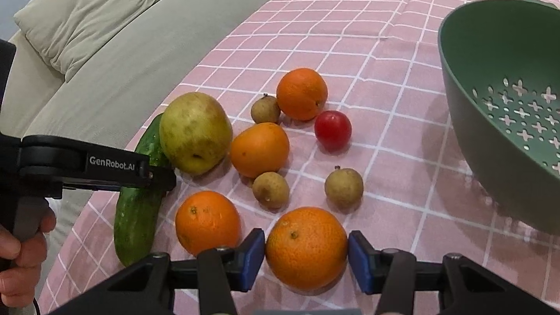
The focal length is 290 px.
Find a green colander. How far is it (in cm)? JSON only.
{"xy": [538, 123], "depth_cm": 18.9}
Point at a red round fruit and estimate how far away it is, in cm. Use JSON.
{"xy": [333, 130], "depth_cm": 20.6}
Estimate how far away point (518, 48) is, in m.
0.188
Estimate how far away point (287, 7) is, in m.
0.422
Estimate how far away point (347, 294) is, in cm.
15.8
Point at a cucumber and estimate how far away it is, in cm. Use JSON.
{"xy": [135, 217], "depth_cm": 17.8}
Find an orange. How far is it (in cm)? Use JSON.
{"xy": [306, 248], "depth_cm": 12.6}
